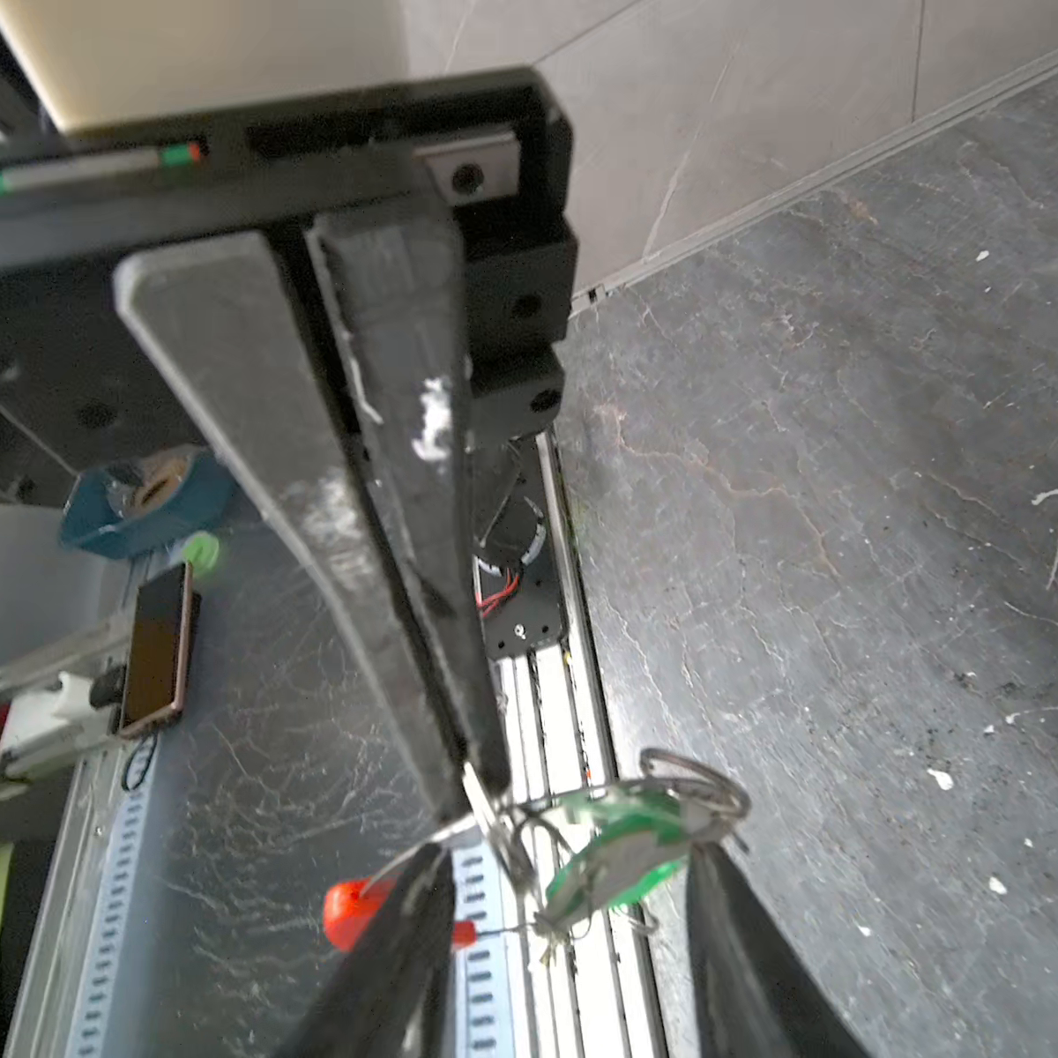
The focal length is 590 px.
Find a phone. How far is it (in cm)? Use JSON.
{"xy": [164, 611], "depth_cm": 63.9}
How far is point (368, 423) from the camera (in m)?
0.079
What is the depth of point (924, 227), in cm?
50.4
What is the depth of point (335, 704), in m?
0.532
